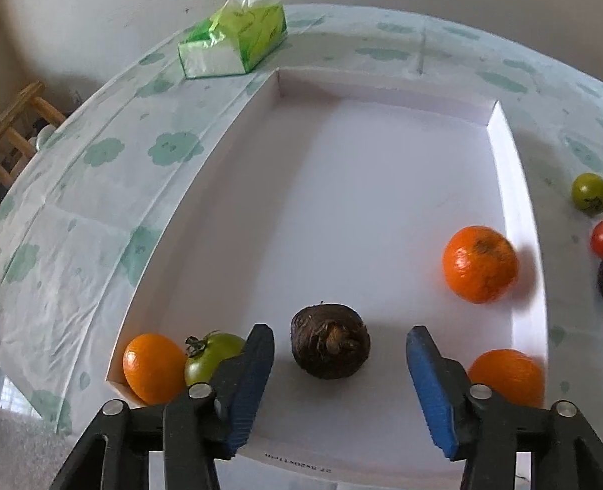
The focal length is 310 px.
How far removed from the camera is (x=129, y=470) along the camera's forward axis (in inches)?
2.03

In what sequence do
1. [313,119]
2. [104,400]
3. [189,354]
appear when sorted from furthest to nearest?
1. [313,119]
2. [104,400]
3. [189,354]

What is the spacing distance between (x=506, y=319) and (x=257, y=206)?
17.0cm

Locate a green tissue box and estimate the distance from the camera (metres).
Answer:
(232, 39), 0.283 metres

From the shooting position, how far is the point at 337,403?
0.134 metres

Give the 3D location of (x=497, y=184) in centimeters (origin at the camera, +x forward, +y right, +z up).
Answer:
(19.4, 14.6, 4.7)

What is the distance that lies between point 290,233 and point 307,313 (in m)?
0.063

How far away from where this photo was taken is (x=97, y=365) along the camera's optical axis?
15.6cm

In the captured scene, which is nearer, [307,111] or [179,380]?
[179,380]

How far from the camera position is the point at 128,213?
0.720 feet

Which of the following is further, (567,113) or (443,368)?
(567,113)

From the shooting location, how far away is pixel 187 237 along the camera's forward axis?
18.6 centimetres

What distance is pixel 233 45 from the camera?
0.287 metres

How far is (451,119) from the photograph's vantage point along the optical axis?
23.8 cm

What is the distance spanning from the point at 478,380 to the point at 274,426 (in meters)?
0.097

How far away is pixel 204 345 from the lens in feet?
0.403

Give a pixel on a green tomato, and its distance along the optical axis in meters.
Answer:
(209,355), 0.120 meters

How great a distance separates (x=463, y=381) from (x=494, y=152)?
214mm

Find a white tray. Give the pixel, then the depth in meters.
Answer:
[386, 147], 0.221 meters

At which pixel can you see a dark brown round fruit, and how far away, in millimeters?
(331, 340), 126 millimeters

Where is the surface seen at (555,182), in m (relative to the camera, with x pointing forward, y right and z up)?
(0.193, 0.215, 0.056)
